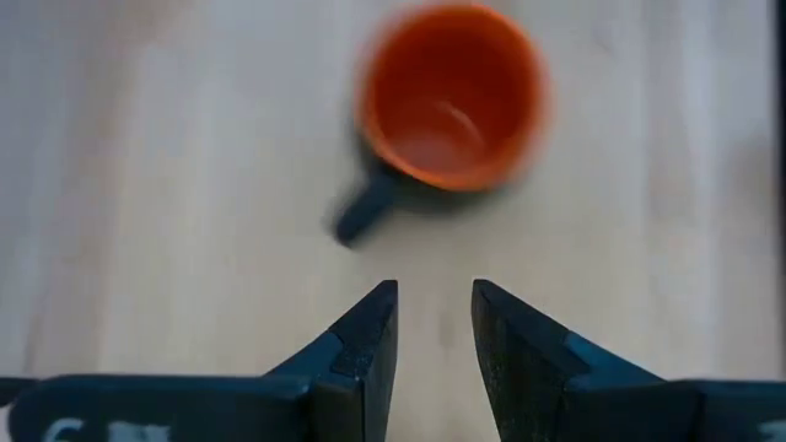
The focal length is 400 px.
> How far laterally do the gripper fingers have to travel to be aligned with the handle @ 372,203?
Left: 28 mm.
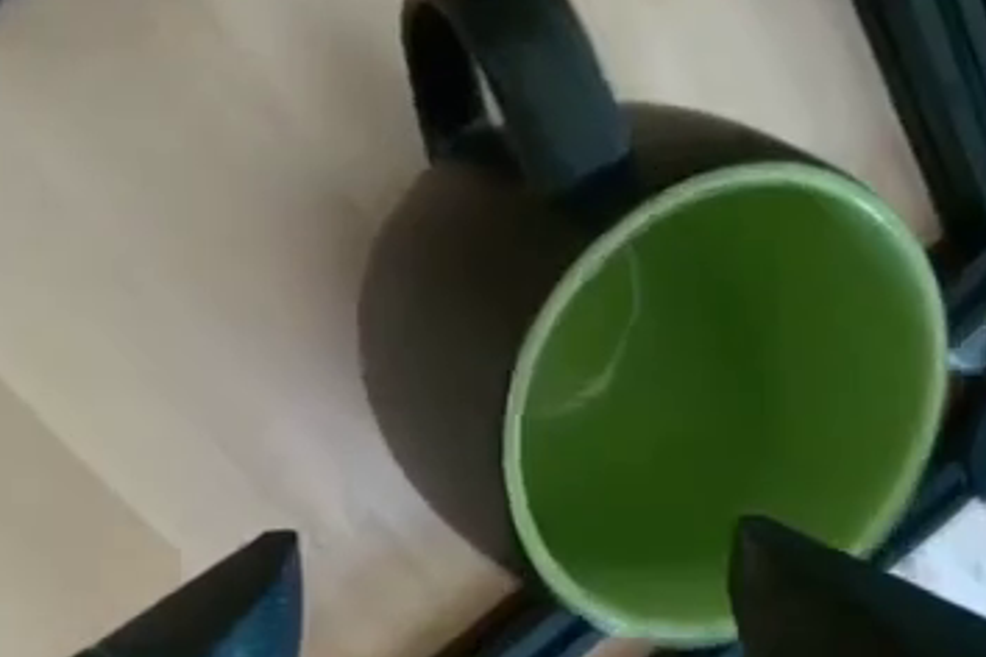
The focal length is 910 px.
> How far laterally do the gripper fingers have to travel to be aligned with the handle @ 491,23?
Left: 1 mm.
